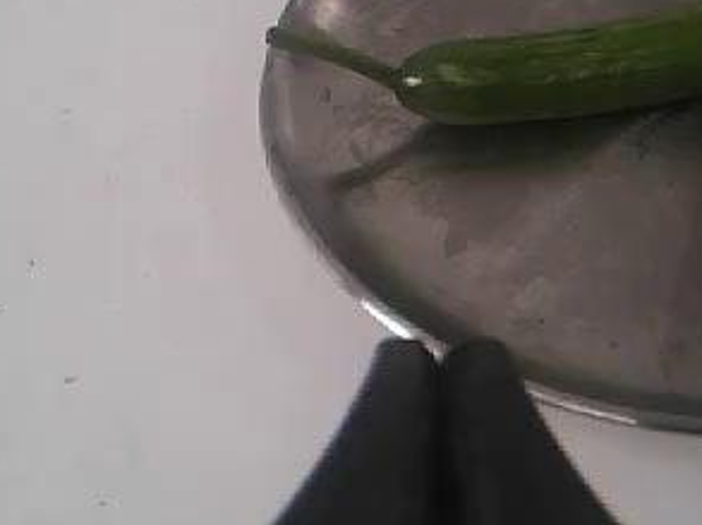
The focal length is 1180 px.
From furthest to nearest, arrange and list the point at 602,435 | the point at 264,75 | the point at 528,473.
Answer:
the point at 264,75 → the point at 602,435 → the point at 528,473

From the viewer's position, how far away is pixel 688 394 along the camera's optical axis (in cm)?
26.7

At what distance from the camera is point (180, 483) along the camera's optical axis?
0.28m

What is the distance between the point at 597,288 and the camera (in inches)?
11.47

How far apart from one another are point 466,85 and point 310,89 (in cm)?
5.4

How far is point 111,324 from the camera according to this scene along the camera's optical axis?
0.32 m

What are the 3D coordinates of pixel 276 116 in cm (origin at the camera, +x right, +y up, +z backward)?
(-2.2, 4.2, -34.1)

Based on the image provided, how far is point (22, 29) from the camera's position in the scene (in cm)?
41.6

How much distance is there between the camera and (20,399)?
304 millimetres

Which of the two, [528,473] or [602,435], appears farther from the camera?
[602,435]

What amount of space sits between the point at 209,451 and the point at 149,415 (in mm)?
20

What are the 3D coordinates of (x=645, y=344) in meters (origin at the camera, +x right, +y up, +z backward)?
(0.069, -0.019, -0.279)

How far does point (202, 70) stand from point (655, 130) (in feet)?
0.48

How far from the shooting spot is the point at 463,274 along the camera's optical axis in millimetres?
302

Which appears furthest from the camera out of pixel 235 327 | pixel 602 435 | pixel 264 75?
pixel 264 75

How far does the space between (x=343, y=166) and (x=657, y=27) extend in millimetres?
96

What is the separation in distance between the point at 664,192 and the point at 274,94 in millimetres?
117

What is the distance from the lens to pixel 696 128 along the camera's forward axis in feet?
1.05

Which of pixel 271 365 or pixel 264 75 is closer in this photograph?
pixel 271 365

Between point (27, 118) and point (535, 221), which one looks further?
point (27, 118)

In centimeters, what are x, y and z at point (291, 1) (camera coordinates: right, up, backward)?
(-2.0, 8.4, -37.4)

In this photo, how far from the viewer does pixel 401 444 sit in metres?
0.10
